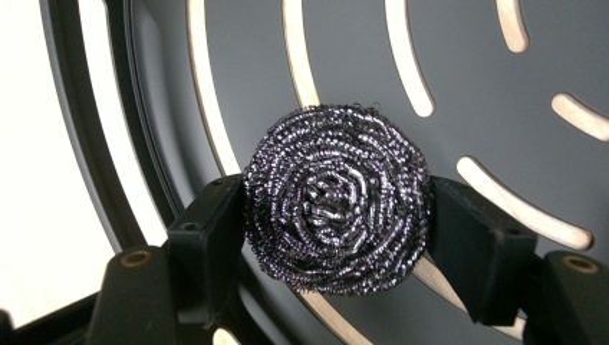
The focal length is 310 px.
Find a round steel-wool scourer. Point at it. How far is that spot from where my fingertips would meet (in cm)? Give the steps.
Where the fingertips would meet: pixel (328, 190), depth ≈ 11.2 cm
Round steel-wool scourer: pixel (336, 176), depth ≈ 7.5 cm
Ahead = object depth - fingertip depth = 7.5 - 11.2 = -3.7 cm
Right of the fingertips ≈ -0.1 cm
Down from the fingertips ≈ -0.6 cm
Straight-line distance = √(ahead² + right² + down²) = √((-3.7)² + (-0.1)² + (-0.6)²) = 3.7 cm
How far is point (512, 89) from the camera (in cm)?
11.9
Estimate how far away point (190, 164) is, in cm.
13.2
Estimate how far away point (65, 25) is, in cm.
9.9
